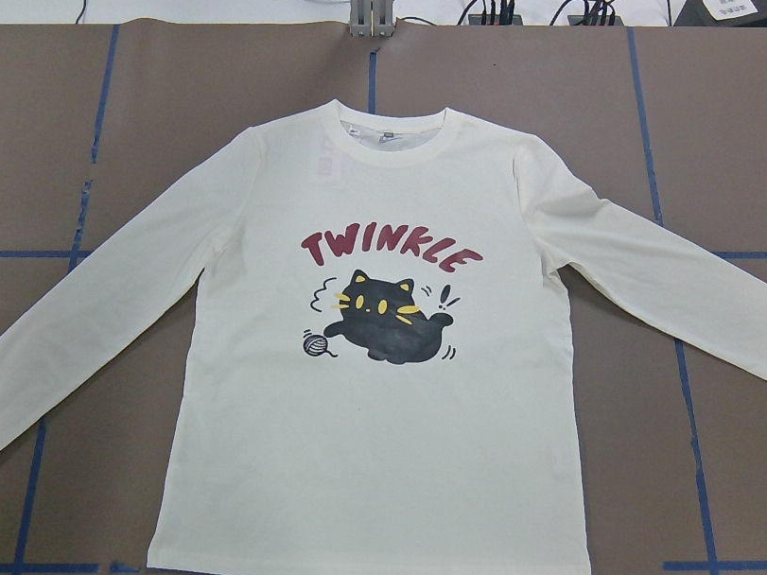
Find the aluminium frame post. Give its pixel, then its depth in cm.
(371, 15), 99.0 cm
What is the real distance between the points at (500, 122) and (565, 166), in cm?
11.8
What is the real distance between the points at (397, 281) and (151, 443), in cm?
37.0
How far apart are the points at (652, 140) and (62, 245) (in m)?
0.850
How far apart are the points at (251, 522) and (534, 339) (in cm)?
41.7
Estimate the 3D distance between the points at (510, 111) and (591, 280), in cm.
29.5
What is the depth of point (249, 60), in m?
1.020
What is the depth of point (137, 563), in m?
0.757
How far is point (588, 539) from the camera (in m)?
0.764
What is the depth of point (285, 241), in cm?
90.1
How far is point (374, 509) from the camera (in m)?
0.777
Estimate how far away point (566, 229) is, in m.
0.904
